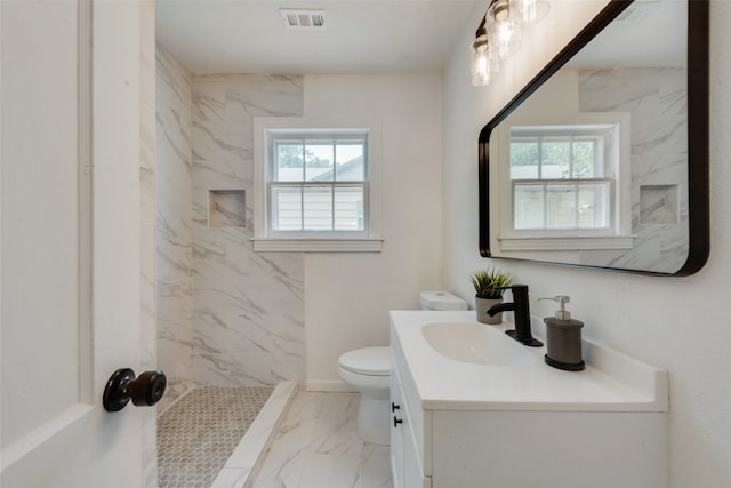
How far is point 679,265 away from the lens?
56 centimetres

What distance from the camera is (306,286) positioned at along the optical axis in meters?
2.22

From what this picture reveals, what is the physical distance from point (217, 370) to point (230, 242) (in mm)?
944

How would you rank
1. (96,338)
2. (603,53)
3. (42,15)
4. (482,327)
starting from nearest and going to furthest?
(42,15)
(96,338)
(603,53)
(482,327)

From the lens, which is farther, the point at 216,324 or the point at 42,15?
the point at 216,324

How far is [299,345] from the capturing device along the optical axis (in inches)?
87.1

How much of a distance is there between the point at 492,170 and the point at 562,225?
0.51 m

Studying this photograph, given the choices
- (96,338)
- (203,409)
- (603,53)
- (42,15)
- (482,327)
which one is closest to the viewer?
(42,15)

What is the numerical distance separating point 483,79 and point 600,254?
2.73 feet

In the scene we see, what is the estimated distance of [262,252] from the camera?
87.6 inches

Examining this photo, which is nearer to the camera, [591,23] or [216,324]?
[591,23]

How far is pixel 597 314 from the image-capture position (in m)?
0.77

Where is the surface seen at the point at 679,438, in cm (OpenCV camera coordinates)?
(59, 37, 57)

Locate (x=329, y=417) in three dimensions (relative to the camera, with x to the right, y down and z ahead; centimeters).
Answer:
(-22, 107, 186)

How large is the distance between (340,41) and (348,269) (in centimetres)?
147

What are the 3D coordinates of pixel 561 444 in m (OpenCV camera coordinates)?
(0.38, 0.39, 0.59)

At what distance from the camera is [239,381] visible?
7.30 ft

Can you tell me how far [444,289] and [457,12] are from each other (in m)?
1.66

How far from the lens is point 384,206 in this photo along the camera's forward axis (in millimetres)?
2223

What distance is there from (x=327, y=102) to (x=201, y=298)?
1716 mm

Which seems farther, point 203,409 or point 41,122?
point 203,409

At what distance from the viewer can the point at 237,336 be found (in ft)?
7.30

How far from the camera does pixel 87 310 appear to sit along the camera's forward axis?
1.29 ft
